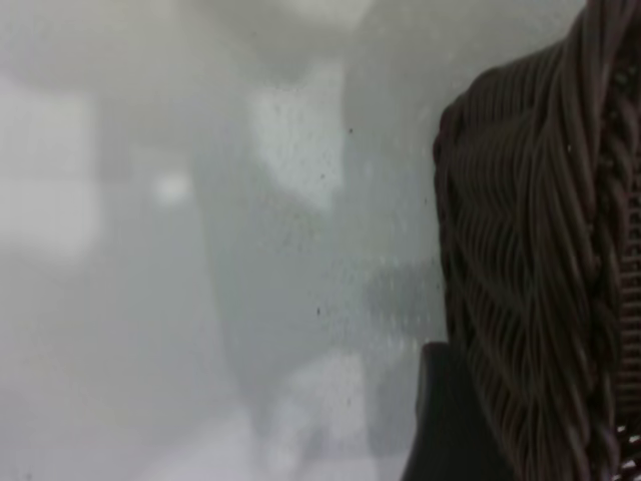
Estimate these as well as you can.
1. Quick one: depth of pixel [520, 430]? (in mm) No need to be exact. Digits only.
121
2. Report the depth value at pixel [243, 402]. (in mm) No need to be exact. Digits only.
212
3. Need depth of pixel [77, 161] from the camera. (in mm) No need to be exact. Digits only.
183
